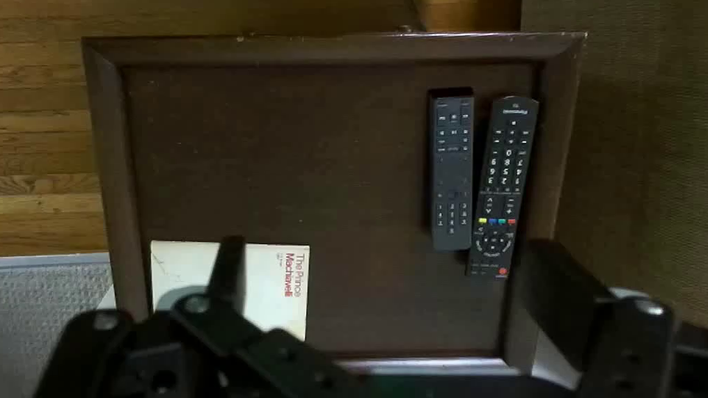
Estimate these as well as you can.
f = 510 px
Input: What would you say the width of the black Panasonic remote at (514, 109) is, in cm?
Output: The black Panasonic remote at (514, 109): about 4.9 cm.
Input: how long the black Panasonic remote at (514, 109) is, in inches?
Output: I'd guess 8.1 in.
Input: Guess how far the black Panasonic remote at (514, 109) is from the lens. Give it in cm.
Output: Estimated at 53.4 cm.
